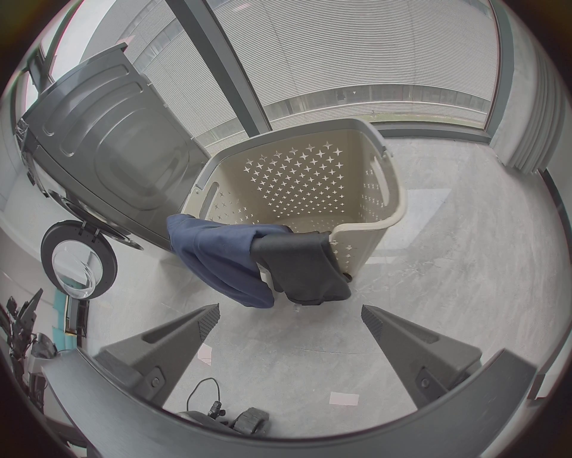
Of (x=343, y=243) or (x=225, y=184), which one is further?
(x=225, y=184)

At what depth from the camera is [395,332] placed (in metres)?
0.062

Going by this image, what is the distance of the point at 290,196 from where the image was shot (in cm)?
48.7

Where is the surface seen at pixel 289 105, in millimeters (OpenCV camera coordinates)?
(13, -645, 680)

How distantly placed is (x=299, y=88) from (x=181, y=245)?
0.837m

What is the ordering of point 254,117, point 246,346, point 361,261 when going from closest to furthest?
1. point 361,261
2. point 246,346
3. point 254,117

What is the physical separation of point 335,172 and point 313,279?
0.899ft

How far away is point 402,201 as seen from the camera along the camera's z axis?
0.472 ft

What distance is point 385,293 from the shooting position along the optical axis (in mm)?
384

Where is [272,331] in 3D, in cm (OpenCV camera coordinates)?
(-4.6, 32.7, 43.7)

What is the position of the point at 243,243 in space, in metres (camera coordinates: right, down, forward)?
(-0.062, 0.021, 0.215)

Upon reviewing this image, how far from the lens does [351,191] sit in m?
0.412

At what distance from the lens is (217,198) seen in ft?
1.213

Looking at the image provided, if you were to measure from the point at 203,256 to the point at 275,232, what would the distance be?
0.121 meters

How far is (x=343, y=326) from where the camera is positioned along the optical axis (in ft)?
1.253

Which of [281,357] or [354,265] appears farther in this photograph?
[281,357]

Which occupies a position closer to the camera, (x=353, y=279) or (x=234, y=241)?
(x=234, y=241)

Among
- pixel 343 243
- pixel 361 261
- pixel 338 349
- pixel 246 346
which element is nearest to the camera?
pixel 343 243

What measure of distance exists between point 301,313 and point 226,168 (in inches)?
18.49

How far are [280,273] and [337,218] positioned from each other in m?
0.370

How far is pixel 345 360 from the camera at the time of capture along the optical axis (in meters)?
0.333

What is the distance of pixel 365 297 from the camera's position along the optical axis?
40.0cm

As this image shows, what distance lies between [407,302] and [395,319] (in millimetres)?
427
